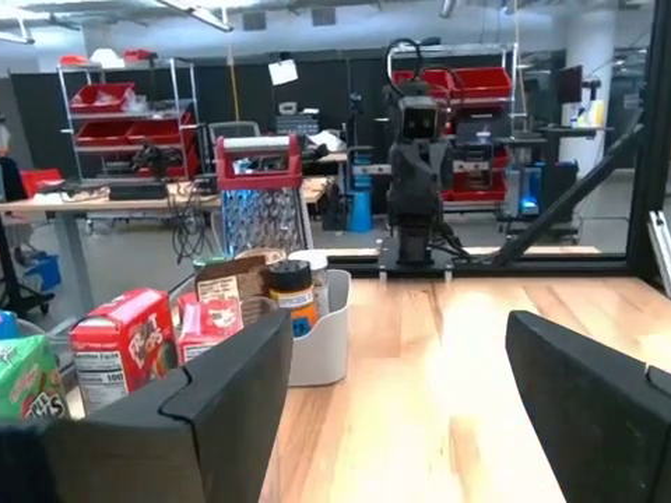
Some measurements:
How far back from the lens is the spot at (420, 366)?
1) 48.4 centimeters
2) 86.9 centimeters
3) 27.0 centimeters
1)
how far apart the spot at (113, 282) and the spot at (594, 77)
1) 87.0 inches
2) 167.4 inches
2)
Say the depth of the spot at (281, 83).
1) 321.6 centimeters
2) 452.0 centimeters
2)
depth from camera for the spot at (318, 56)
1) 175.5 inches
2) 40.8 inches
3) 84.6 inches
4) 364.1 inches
1)
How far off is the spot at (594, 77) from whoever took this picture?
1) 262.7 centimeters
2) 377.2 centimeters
2)
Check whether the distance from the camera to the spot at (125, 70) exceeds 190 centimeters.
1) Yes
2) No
1)
